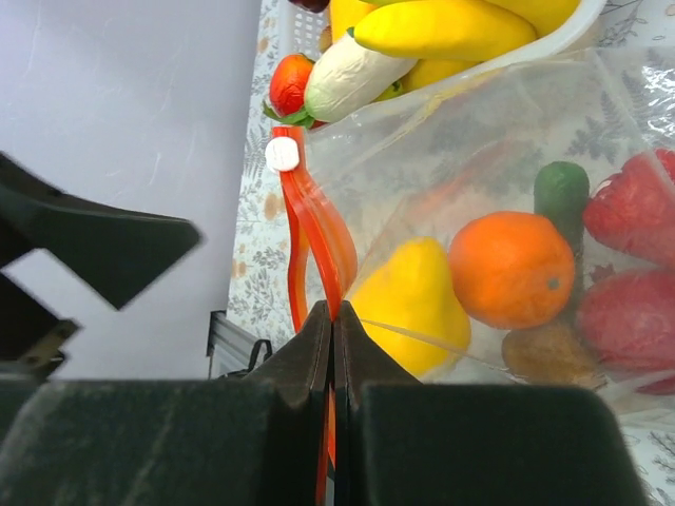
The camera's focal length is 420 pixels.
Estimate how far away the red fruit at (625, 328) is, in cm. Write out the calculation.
True span: about 5.9 cm
Edges: (625, 271), (625, 372)
Apparent span = 372 - 271 = 101 px
Distance = focal length * true span / apparent span = 420 * 5.9 / 101 = 24.5 cm
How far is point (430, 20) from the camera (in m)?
0.259
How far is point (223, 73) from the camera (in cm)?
76.9
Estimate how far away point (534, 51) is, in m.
0.262
